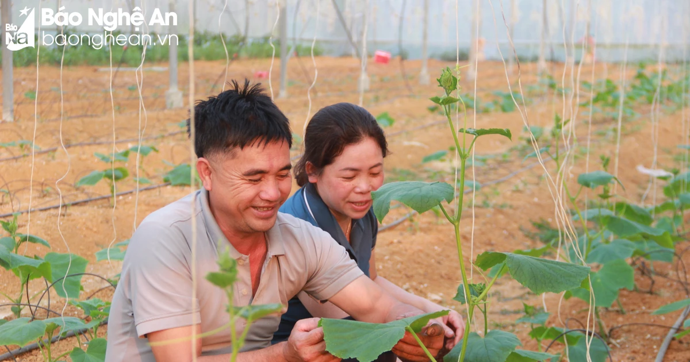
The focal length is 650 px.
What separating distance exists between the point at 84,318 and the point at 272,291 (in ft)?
5.47

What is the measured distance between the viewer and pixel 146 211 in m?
4.85

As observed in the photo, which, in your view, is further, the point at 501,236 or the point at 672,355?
the point at 501,236

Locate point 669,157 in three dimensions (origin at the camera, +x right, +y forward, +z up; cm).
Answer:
(411, 825, 30)

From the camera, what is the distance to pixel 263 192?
66.7 inches

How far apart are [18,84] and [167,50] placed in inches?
211

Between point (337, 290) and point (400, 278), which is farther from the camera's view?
point (400, 278)

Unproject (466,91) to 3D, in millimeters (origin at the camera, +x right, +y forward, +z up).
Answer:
(2664, 14328, 1968)

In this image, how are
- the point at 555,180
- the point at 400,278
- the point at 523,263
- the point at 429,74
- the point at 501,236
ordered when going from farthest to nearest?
the point at 429,74 → the point at 555,180 → the point at 501,236 → the point at 400,278 → the point at 523,263

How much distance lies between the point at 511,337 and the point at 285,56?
29.5ft

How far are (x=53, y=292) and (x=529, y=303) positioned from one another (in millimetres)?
2661

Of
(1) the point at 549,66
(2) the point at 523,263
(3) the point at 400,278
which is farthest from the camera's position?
(1) the point at 549,66

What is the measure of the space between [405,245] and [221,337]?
10.0 feet

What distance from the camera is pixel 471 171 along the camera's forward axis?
7.04m

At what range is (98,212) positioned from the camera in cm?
466

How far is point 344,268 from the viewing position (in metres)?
1.90

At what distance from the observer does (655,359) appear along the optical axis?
2.87 m

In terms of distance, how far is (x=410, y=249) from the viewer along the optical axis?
4.61 m

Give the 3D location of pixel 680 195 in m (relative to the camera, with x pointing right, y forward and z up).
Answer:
(2.11, 4.10, -0.09)

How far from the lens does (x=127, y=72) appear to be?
13414mm

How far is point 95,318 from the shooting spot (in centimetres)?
245

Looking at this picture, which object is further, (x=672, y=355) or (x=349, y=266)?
(x=672, y=355)

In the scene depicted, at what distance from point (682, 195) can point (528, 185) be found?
2593mm
